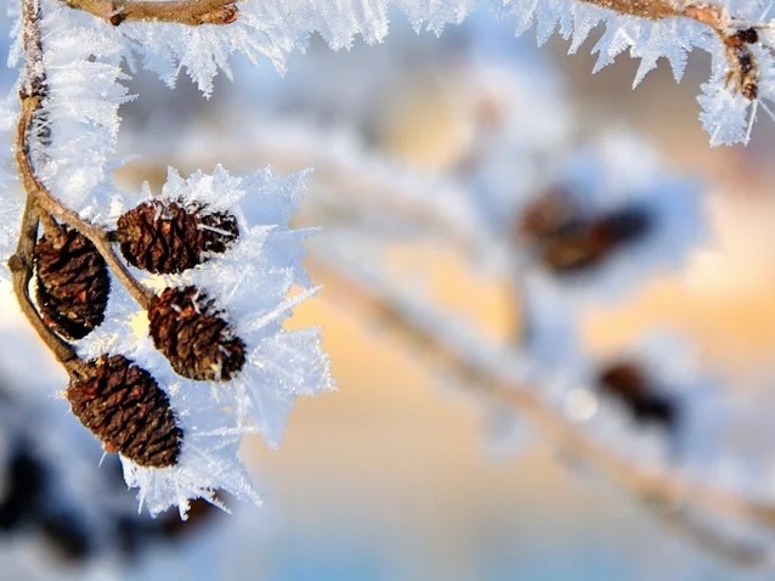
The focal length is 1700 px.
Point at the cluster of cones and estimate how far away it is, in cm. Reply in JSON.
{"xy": [169, 312], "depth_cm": 20.9}
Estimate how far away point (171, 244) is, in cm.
20.9
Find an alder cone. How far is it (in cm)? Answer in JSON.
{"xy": [173, 236], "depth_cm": 20.9}
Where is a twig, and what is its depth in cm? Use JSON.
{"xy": [27, 131], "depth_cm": 21.5}
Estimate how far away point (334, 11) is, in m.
0.215
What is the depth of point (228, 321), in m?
0.210
